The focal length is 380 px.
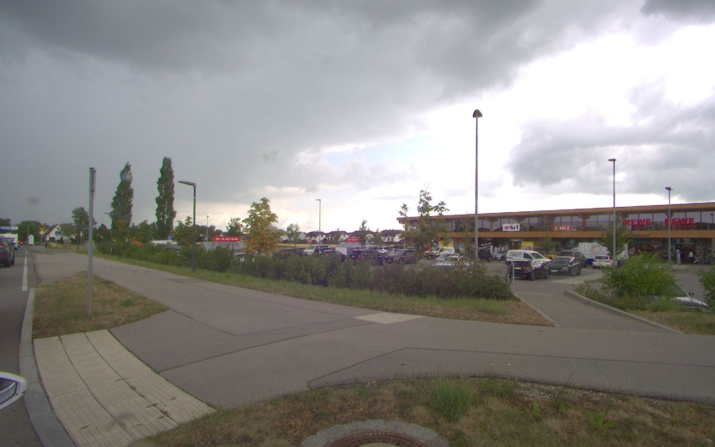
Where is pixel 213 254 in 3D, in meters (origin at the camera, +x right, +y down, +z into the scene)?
(-9.49, 1.98, 24.92)

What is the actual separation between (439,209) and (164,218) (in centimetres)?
7071

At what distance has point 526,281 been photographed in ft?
85.5

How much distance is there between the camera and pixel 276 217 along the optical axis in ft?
80.8

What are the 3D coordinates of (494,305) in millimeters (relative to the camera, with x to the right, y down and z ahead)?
(3148, 1801, 8589)

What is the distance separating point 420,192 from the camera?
1532 centimetres

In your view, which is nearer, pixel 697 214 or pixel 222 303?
pixel 222 303

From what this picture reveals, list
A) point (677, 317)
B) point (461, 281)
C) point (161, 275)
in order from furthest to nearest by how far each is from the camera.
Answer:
point (161, 275) > point (461, 281) > point (677, 317)

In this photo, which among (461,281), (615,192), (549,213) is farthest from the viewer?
(549,213)

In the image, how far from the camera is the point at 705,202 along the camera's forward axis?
51.8 m

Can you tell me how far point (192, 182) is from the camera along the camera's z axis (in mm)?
17097

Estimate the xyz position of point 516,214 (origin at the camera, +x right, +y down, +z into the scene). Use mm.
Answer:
(30157, -1613, 71592)

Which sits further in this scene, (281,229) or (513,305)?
(281,229)

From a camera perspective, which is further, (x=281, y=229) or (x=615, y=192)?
(x=615, y=192)

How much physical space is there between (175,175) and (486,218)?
63.1 metres

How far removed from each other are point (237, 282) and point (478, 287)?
8.10 m

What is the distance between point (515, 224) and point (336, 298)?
205 feet

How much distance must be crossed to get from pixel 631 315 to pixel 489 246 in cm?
6550

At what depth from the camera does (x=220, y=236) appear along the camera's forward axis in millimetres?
38827

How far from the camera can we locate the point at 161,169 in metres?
74.1

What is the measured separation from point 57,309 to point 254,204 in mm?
17685

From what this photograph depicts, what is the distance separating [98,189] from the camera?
7.07 m

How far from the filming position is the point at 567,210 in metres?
64.9
